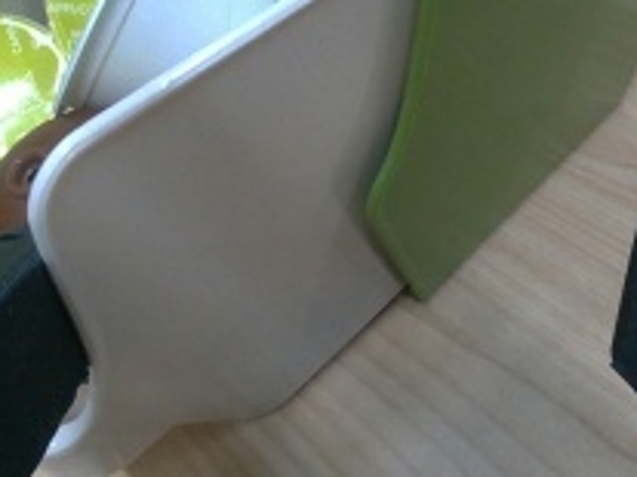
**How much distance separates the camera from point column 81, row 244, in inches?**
2.9

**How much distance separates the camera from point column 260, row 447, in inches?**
6.5

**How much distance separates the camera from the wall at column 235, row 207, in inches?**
3.5

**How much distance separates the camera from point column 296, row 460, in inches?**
6.5

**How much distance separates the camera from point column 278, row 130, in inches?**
3.4

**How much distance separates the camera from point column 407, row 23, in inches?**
4.2

